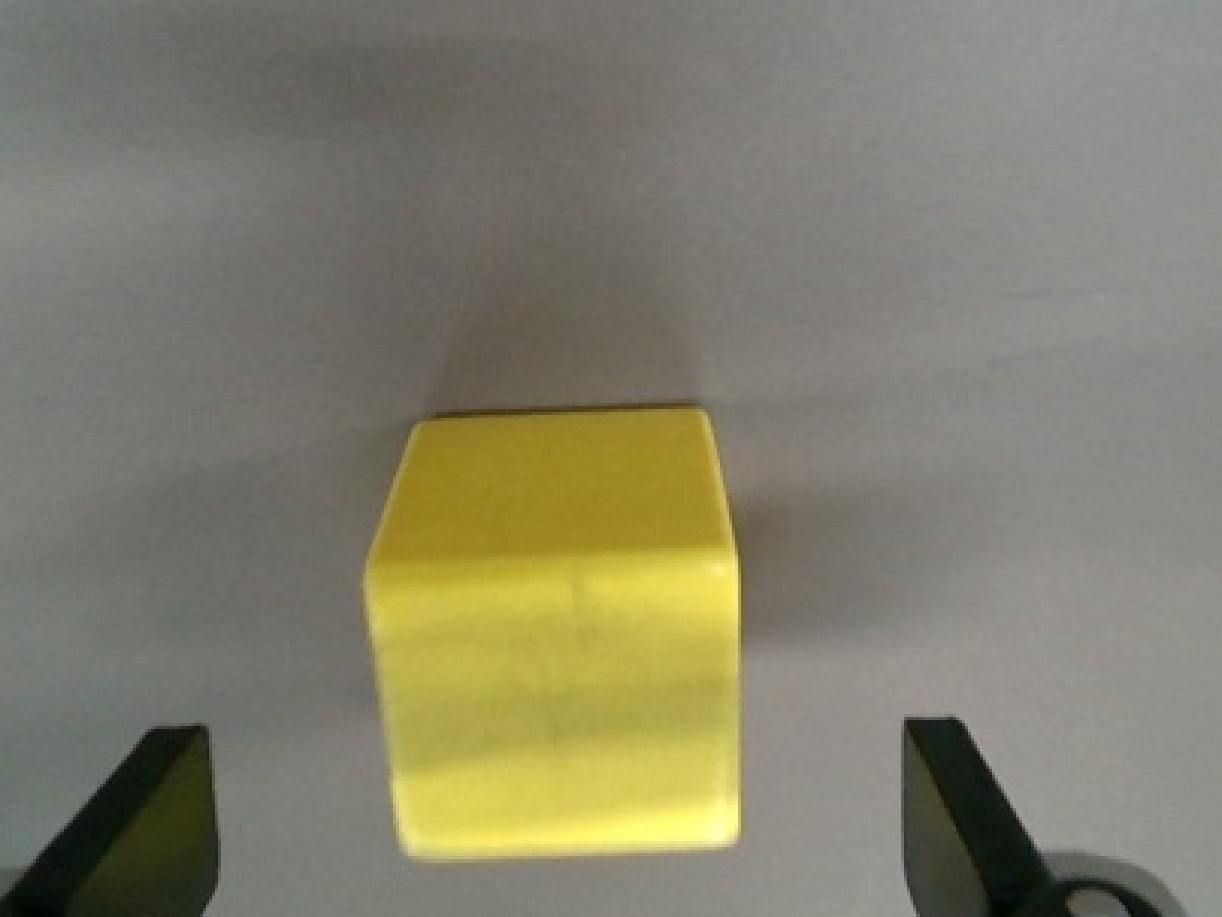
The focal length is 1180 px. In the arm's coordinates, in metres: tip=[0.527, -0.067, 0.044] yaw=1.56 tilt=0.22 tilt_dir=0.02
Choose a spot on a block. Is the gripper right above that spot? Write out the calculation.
Block: pixel (561, 631)
Where the gripper would land: (559, 742)
Offset right in the image ≈ 0.001 m
Offset up in the image ≈ 0.019 m
Image right, in the arm's axes = (cos(yaw), sin(yaw)) = (cos(1.56), sin(1.56)) = (0.011, 1.000)
Image up, in the arm's axes = (-sin(yaw), cos(yaw)) = (-1.000, 0.011)
Move = offset right × image right + offset up × image up = 0.001 × (0.011, 1.000) + 0.019 × (-1.000, 0.011) = (-0.019, 0.001) m
New position = tip + move = (0.527, -0.067) + (-0.019, 0.001) = (0.508, -0.066) m
Length of the move = √((-0.019)² + 0.001²) = 0.019 m
Lined up (within 0.02 m)? 0.019 < 0.02, so yes
